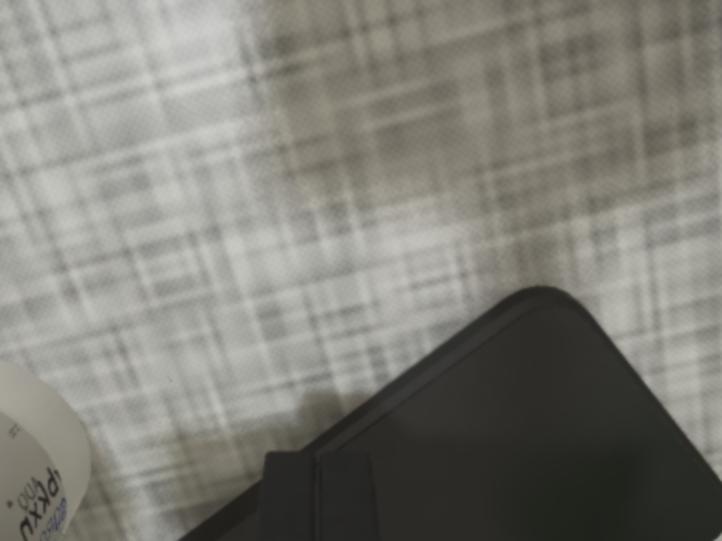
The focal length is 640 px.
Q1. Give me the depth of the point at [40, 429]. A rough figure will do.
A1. approximately 123 millimetres

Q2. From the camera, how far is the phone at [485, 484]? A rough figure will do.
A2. approximately 138 millimetres

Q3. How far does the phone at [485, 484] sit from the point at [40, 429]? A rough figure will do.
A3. approximately 93 millimetres

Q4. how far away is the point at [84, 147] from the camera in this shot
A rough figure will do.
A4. approximately 118 millimetres

